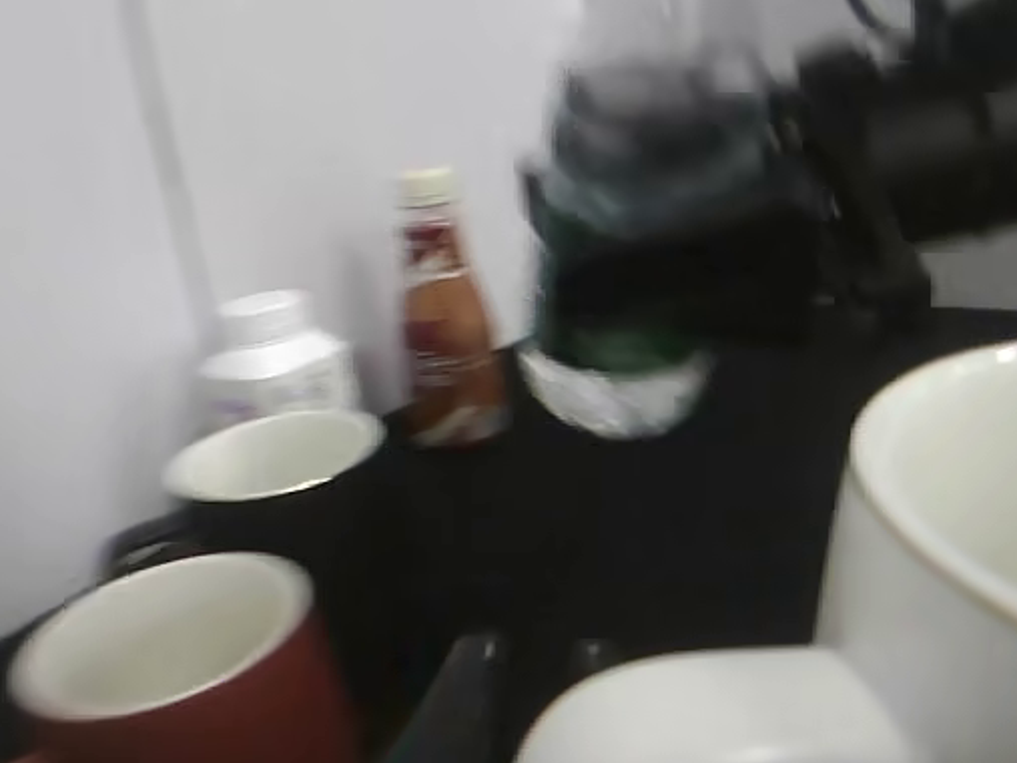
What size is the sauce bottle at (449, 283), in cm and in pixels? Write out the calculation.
True size ≈ 16.2 cm
Edges: (442, 170), (460, 444)
Size in pixels = √((460 − 442)² + (444 − 170)²) = 275 px
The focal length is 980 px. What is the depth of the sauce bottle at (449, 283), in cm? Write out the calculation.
Depth = focal length × true size ÷ size in pixels = 980 × 16.2 ÷ 275 = 57.7 cm
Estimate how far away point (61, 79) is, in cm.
48.1
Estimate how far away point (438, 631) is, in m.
0.42
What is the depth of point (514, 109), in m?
0.79
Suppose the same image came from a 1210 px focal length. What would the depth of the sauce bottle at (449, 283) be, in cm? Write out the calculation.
Depth = focal length × true size ÷ size in pixels = 1210 × 16.2 ÷ 275 = 71.3 cm
